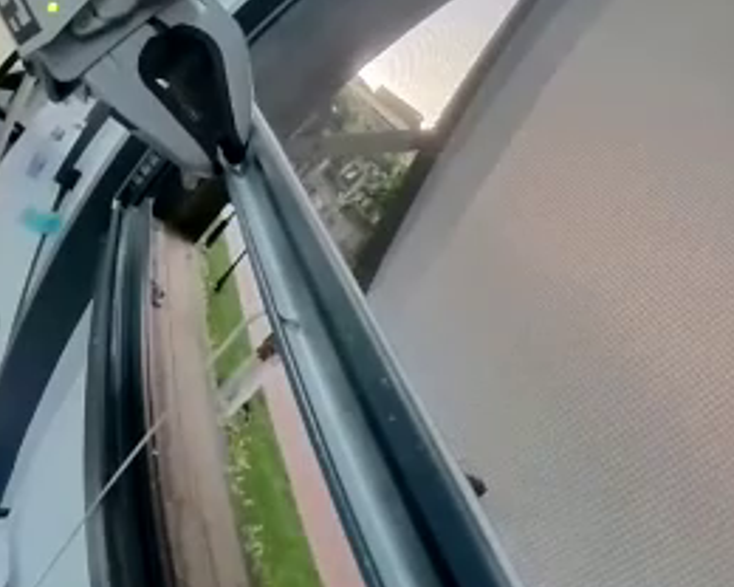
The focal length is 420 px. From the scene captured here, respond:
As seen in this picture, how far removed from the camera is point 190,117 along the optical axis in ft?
0.897

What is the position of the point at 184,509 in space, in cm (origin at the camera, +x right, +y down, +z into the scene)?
(-13.5, 14.4, 26.8)

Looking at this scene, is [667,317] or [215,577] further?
[667,317]

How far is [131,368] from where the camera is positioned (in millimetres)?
318

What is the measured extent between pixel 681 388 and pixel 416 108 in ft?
1.605

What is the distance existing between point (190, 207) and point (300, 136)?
0.170m

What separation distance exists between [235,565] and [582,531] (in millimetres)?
319

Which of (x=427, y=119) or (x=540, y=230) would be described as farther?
(x=427, y=119)

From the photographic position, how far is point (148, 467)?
0.253 metres

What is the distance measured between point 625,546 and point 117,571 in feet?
1.311

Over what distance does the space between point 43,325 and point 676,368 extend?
33.18 inches

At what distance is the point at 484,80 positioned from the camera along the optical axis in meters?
0.567

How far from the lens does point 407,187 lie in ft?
2.137

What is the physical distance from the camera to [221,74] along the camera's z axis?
27.6 cm

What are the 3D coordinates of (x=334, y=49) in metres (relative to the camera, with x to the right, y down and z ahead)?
(-0.043, -0.296, 0.524)

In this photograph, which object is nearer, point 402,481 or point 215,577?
point 402,481

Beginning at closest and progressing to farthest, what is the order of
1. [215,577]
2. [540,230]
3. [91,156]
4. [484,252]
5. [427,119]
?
[215,577]
[540,230]
[484,252]
[427,119]
[91,156]

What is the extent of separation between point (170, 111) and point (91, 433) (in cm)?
21.7

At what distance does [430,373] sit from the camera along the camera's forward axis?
0.559 m

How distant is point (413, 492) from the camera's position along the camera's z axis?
0.122 meters

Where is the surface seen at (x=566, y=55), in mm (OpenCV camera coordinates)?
(223, -300, 488)

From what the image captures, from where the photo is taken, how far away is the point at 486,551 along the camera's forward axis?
10.4cm

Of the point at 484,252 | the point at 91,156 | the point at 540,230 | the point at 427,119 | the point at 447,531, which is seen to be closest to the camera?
the point at 447,531
